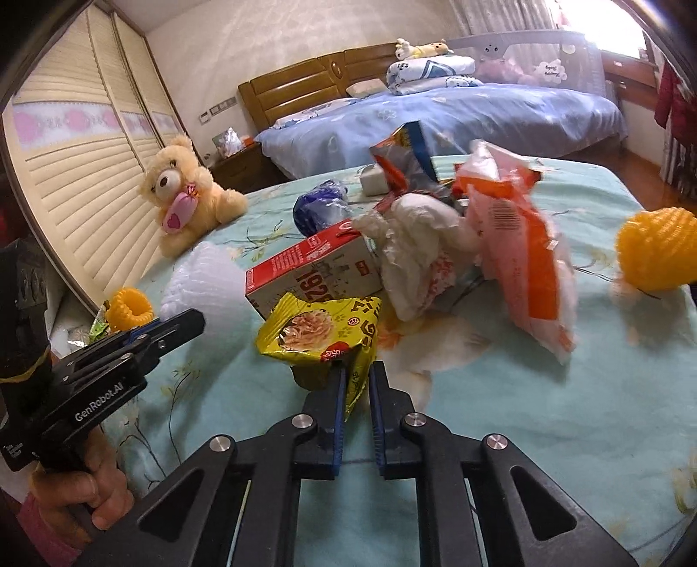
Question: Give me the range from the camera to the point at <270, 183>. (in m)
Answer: around 1.938 m

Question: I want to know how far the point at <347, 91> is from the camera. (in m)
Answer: around 1.865 m

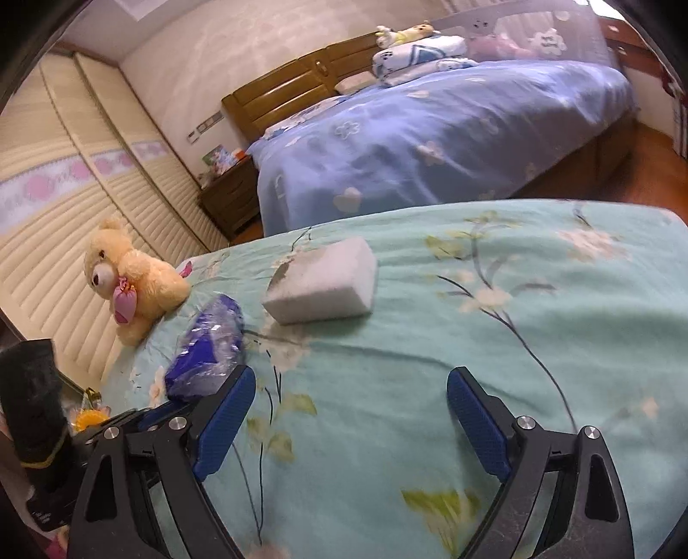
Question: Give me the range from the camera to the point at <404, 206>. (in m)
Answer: around 0.345 m

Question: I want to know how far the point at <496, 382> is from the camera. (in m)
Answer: around 0.104 m

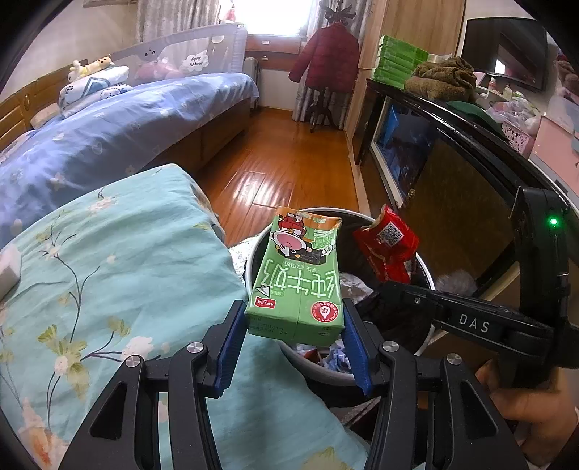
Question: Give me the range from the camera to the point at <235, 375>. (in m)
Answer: around 0.124 m

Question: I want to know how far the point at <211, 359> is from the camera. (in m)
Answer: around 0.071 m

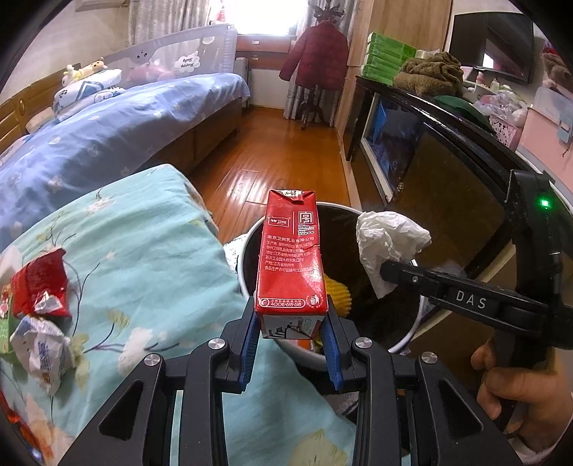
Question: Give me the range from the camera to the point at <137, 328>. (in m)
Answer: around 0.129 m

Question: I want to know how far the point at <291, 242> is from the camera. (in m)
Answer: around 0.109 m

